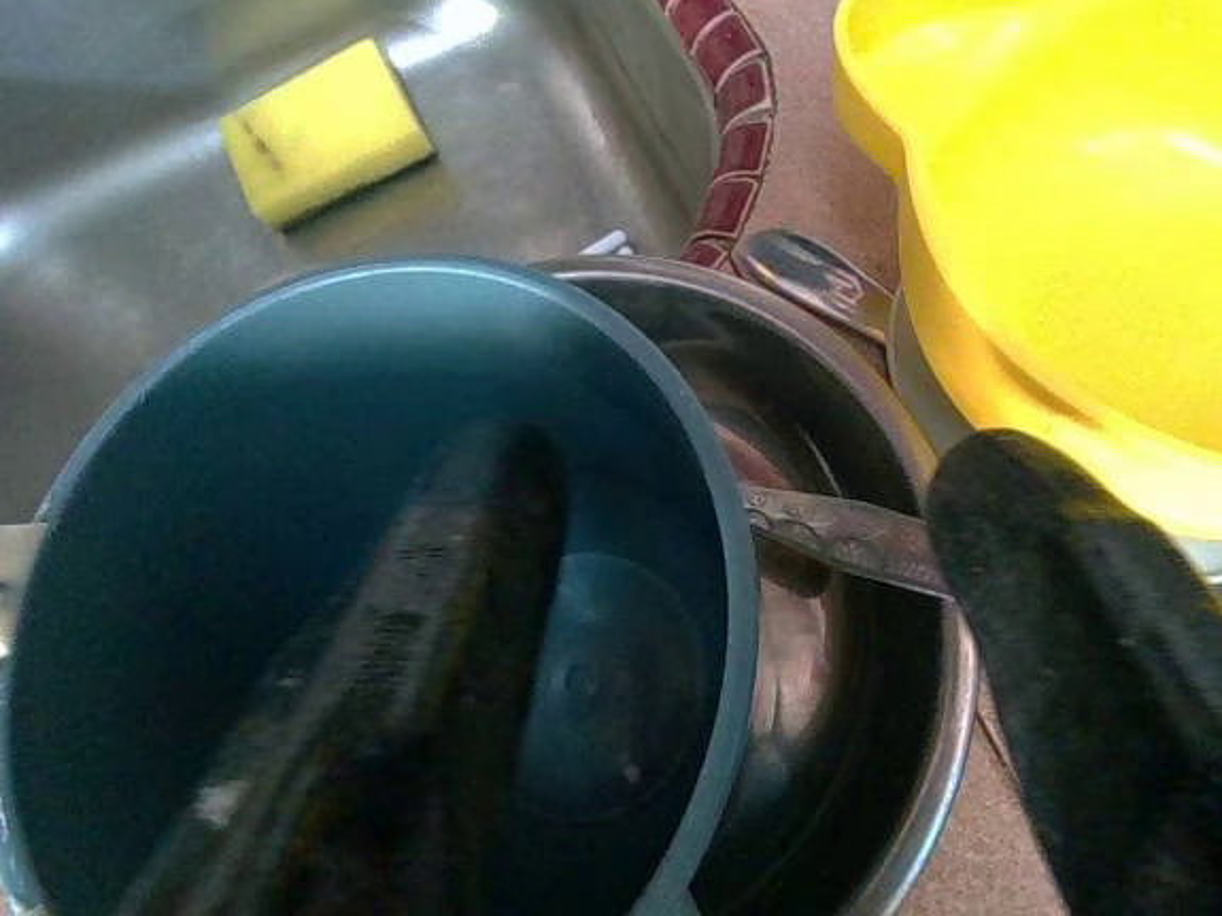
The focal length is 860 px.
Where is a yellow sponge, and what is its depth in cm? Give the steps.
Position in the image: (336, 128)
Edge pixels: (239, 175), (403, 94)
Size in the image = sqrt((403 - 239)^2 + (175 - 94)^2) = 183 px
Actual size: about 9.2 cm
Distance = focal length * actual size / size in the image = 860 * 9.2 / 183 = 43.2 cm
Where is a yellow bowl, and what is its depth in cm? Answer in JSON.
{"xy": [1112, 128], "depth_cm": 17.6}
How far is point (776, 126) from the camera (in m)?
0.229
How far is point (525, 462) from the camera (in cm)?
9.9
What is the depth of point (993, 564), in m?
0.089
